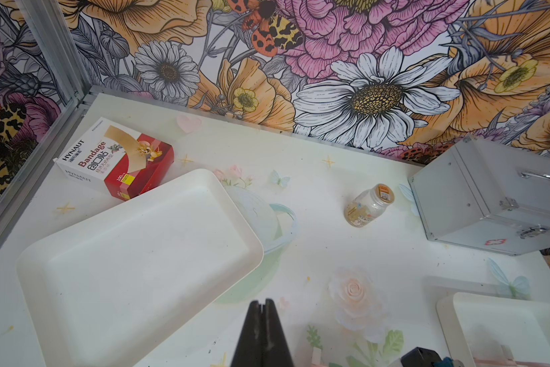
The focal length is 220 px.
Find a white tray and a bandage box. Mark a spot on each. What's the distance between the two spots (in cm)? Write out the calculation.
White tray: pixel (120, 277), depth: about 31.8 cm
Bandage box: pixel (120, 162), depth: about 36.0 cm
Offset in the image plane: about 16.0 cm
Depth offset = 36.0 - 31.8 = 4.2 cm
Total distance = sqrt(offset in the image plane^2 + depth offset^2) = sqrt(16.0^2 + 4.2^2) = 16.5 cm
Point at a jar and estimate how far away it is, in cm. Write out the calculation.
Pixel: (372, 202)
Edges: (347, 221), (391, 189)
Size in pixels = sqrt((391 - 347)^2 + (221 - 189)^2) = 54 px
Actual size: about 10.3 cm
Depth = focal length * actual size / size in pixels = 220 * 10.3 / 54 = 42.0 cm
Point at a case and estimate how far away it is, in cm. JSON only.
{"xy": [498, 199], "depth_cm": 38.7}
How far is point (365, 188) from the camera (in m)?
0.535
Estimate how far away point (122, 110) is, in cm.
46.9
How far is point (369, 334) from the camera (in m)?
0.370
